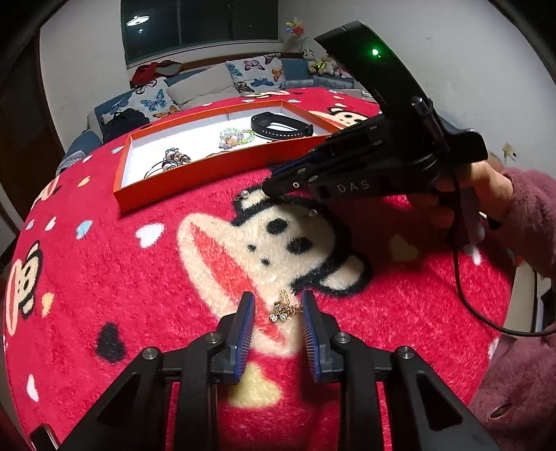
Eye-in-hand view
[request] So how far away from us is point (125, 102) in this picture (m)? Digits only.
[reply] 1.051
[request] What distance separates point (223, 348) from the camera (m)? Digits only.
[reply] 0.073
[request] please estimate depth for point (185, 112)
(in m) Digits only.
[reply] 0.417
[request] Depth of point (400, 135) from the viewer (m)? Digits only.
[reply] 0.099
[request] Seen from the camera, which is farther off, point (277, 109) or point (300, 73)?
[reply] point (300, 73)
[request] If I'm looking through this camera, how far away is point (252, 421) (m)? Digits only.
[reply] 0.090
